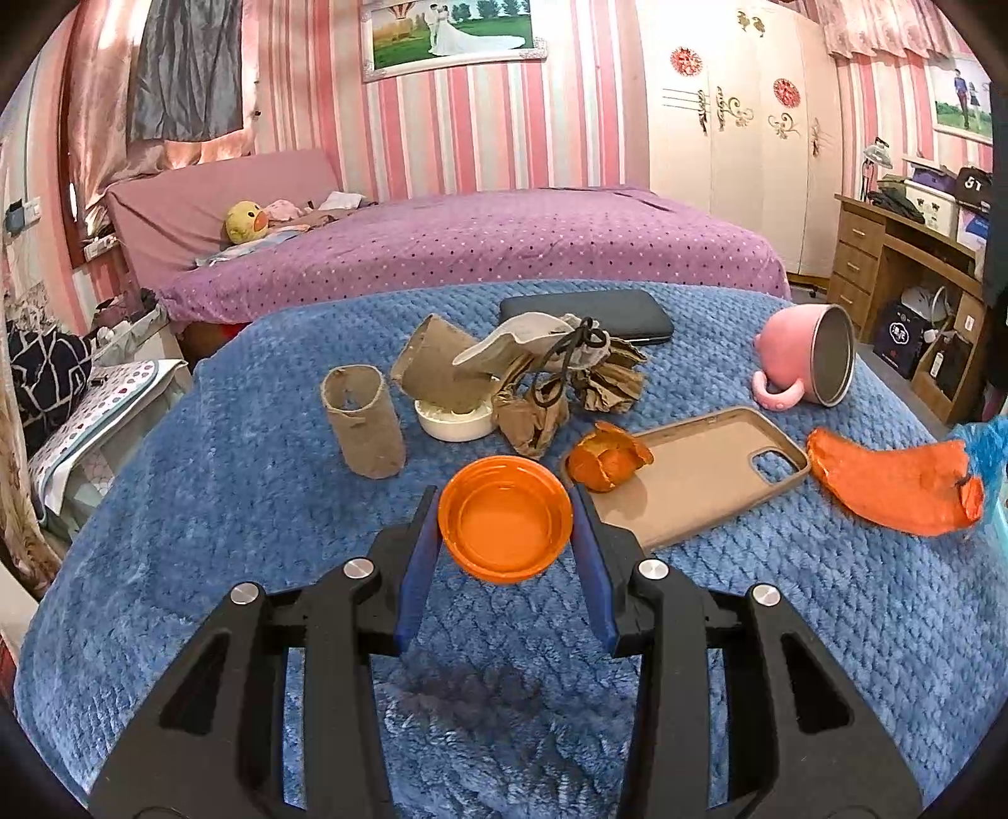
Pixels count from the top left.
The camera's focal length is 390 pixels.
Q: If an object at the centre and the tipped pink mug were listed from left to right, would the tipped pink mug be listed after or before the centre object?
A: After.
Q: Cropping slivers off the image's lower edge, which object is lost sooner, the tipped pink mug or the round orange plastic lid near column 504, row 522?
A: The round orange plastic lid.
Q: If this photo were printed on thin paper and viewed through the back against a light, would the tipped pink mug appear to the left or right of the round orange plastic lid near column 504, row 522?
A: Left.
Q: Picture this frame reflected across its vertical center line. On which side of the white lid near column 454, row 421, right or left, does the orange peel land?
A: Left.
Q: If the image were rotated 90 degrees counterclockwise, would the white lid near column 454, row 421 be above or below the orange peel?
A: Below.
